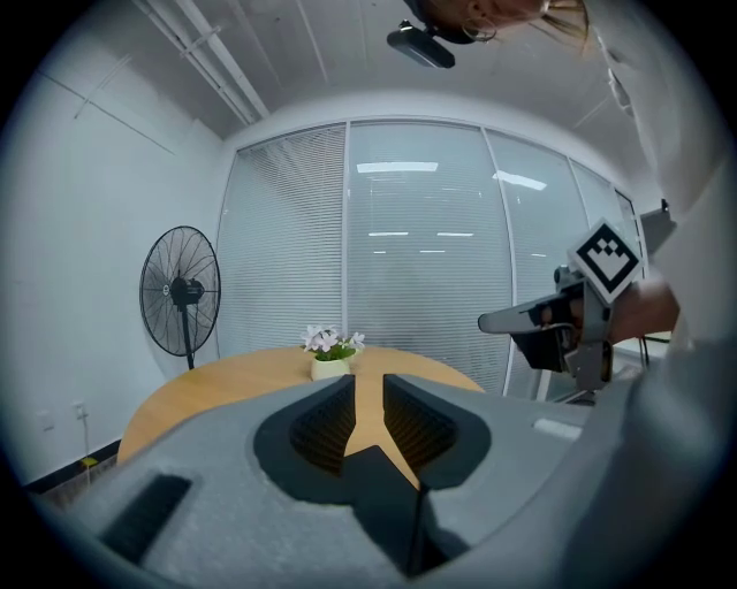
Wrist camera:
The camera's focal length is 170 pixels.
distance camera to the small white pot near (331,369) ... 50 centimetres
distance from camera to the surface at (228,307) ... 112 centimetres
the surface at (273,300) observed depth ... 109 centimetres
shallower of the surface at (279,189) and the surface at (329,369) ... the surface at (329,369)
